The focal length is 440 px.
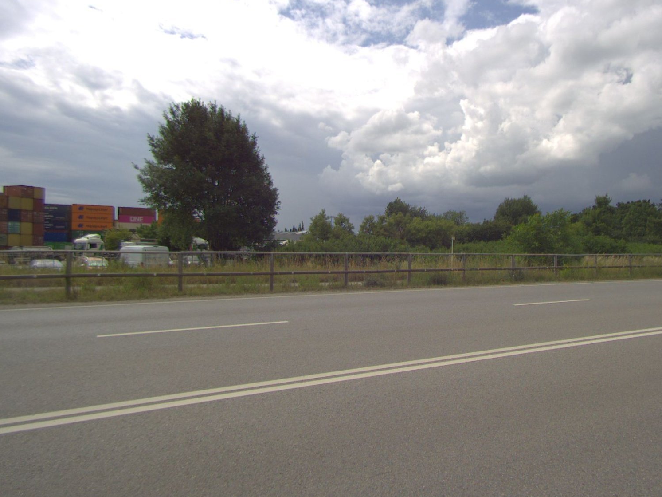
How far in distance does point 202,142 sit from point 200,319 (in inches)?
1123

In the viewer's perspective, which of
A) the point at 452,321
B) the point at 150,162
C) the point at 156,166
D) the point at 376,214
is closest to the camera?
the point at 452,321

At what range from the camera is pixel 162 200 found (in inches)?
1375

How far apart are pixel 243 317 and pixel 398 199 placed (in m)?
50.9

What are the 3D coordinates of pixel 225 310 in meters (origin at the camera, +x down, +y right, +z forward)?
(1.22, -2.13, 9.15)

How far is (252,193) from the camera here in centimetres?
3557

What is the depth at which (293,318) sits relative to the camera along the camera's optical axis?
8491 millimetres

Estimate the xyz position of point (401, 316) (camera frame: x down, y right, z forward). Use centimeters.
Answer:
(133, 146, 886)

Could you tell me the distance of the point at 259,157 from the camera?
121 ft

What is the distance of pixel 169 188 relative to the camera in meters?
33.4

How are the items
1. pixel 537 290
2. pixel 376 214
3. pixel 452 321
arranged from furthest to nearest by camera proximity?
pixel 376 214 → pixel 537 290 → pixel 452 321

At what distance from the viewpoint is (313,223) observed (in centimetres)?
4131

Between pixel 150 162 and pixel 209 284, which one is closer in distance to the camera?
pixel 209 284

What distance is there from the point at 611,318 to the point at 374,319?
4.88 meters

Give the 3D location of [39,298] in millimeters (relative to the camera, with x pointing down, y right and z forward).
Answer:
(1093, -6621, 10644)

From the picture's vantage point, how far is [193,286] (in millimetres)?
13179

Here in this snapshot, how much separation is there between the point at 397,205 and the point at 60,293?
4933cm

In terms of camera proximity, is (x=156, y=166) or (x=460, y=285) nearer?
(x=460, y=285)

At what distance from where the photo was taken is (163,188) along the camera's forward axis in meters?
34.1

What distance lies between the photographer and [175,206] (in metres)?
33.6

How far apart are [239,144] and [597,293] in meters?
29.3

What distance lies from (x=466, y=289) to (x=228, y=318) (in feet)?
25.7

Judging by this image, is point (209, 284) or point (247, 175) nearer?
point (209, 284)
